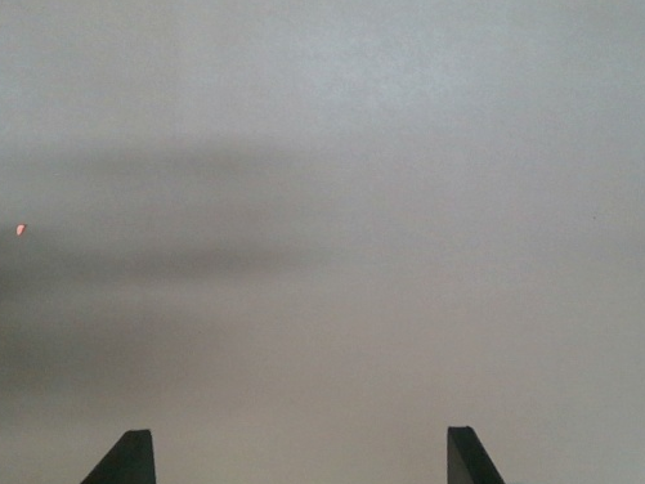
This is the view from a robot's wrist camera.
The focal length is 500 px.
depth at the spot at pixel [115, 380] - 61 cm
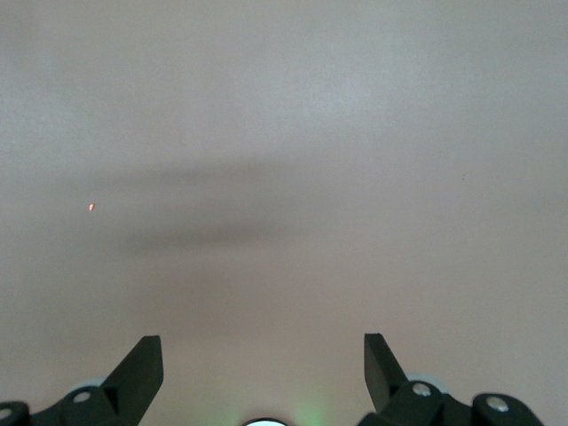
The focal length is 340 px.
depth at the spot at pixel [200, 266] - 64 cm
